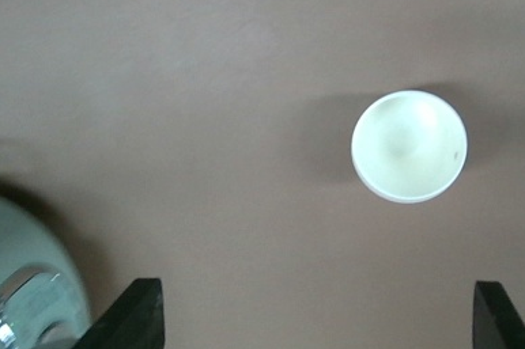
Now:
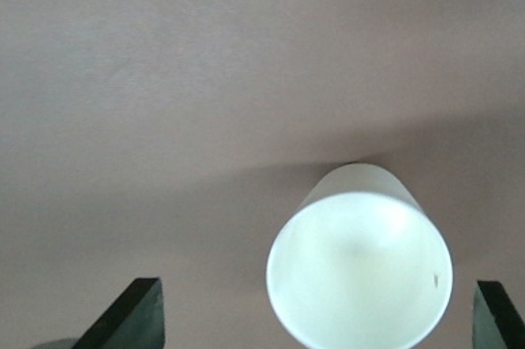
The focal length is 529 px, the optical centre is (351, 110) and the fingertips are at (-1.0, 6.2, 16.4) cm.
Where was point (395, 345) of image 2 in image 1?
[425, 192]
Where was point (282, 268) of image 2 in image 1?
[359, 138]
